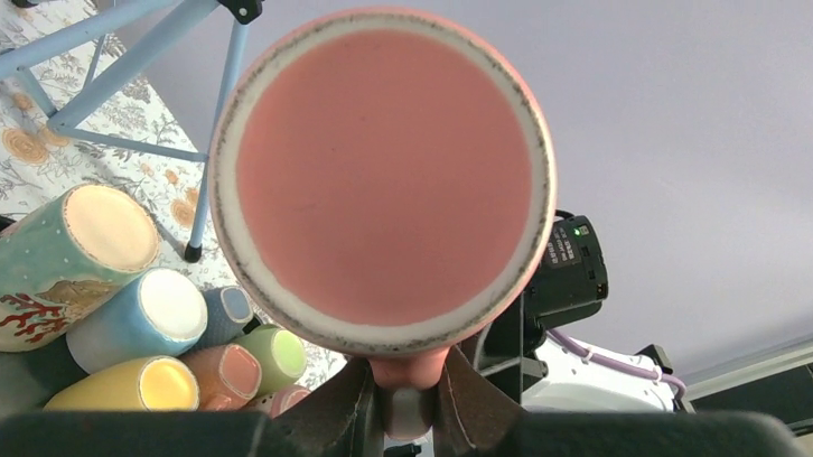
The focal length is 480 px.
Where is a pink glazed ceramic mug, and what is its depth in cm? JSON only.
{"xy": [384, 174], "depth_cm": 8.0}
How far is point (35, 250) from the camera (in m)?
0.328
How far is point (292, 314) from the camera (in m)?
0.081
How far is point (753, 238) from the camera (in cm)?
72.3
